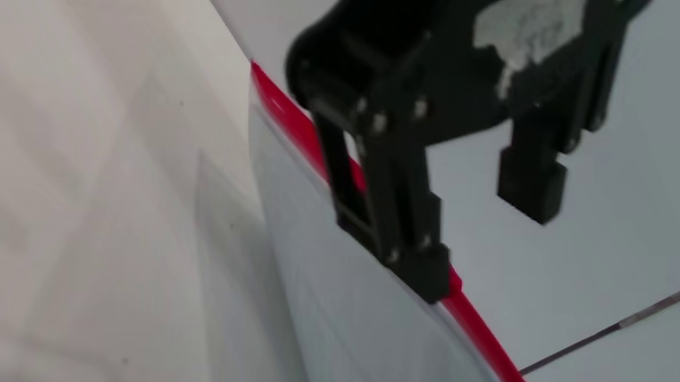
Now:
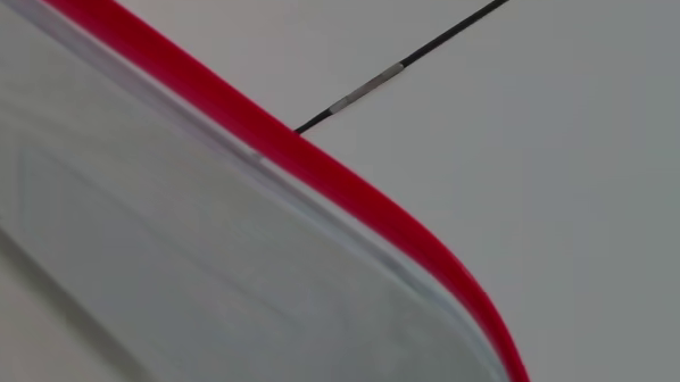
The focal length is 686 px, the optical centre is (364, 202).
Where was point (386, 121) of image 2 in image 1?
[677, 338]
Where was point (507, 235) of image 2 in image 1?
out of view
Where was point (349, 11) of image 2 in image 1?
[640, 240]
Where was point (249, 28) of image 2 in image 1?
[543, 249]
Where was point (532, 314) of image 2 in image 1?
out of view
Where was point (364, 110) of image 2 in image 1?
[654, 327]
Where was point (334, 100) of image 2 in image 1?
[624, 315]
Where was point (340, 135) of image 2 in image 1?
[629, 347]
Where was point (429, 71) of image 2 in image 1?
out of view
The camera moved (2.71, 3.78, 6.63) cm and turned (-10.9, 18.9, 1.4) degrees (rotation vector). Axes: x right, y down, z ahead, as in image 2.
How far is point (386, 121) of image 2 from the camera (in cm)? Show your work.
Match in image 1: (677, 338)
Lens distortion: small
Corrected for the turn = (677, 338) rotated by (10.9, -18.9, -1.4) degrees = (429, 195)
Shift in y = 195 - 121 = 74 px
Pixels from centre = 195 - 202 = -7 px
Depth = (focal length * move down - pixels from centre * move ahead) / shift = (686 * 3.78 - (-7) * 6.63) / 74 = (2593.08 - (-46.41)) / 74 = 2639.49 / 74 = 35.7 cm
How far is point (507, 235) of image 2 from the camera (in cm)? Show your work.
Match in image 1: out of view, so can't triangulate
Depth by eye ~ 37.3 cm
